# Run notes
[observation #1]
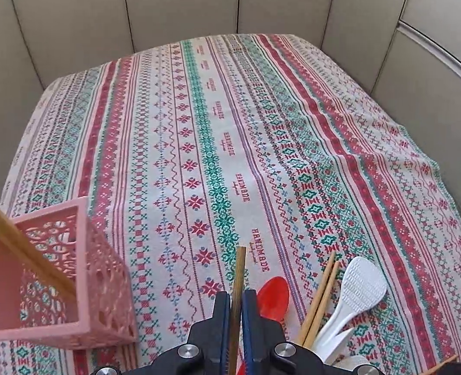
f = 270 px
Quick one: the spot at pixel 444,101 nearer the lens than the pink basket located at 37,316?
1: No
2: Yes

1

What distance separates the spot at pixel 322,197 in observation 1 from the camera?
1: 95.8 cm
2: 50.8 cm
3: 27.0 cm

3

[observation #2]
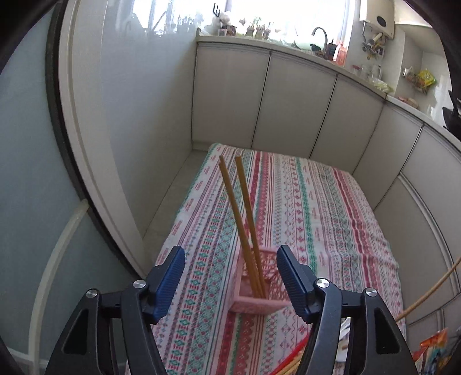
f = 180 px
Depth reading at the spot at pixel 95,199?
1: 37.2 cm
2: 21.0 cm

2

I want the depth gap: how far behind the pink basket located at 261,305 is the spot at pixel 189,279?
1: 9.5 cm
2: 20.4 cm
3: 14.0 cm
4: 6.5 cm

1

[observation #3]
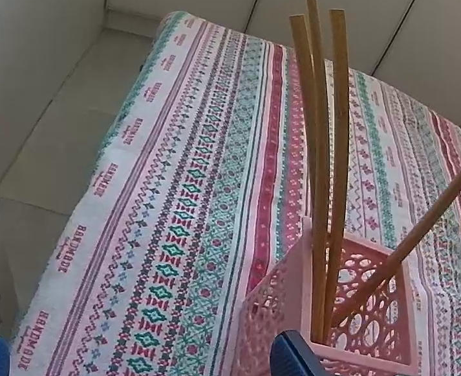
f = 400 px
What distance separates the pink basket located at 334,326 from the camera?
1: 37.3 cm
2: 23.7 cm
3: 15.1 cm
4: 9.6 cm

2

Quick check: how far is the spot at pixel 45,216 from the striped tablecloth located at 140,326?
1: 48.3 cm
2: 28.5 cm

1

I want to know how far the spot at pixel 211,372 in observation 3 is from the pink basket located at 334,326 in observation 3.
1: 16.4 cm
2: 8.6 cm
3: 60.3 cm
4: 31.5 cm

2

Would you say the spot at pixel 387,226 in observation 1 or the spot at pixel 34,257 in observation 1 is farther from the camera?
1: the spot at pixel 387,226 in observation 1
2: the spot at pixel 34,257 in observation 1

1

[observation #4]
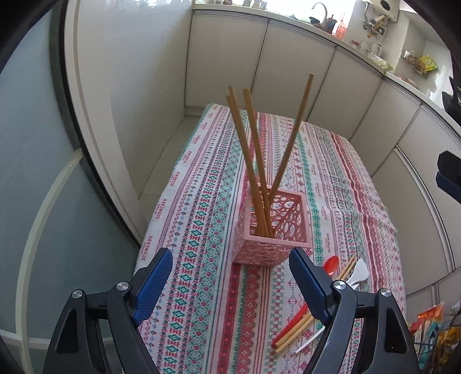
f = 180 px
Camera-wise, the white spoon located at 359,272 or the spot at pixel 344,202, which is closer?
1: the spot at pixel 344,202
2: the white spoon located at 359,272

2

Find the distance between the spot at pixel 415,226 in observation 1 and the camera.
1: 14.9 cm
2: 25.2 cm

2

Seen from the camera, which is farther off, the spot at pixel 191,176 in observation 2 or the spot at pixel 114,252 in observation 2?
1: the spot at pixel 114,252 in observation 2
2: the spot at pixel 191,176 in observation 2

2

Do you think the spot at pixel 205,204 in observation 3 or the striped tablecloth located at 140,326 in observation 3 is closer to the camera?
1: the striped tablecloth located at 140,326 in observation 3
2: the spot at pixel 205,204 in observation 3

1

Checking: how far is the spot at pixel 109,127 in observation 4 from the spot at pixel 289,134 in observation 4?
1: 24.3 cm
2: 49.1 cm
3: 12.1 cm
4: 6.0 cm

2

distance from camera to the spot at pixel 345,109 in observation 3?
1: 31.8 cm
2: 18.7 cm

2

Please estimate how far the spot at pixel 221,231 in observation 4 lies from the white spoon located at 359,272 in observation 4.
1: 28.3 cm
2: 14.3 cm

1

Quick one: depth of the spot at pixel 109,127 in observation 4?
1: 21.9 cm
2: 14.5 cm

1

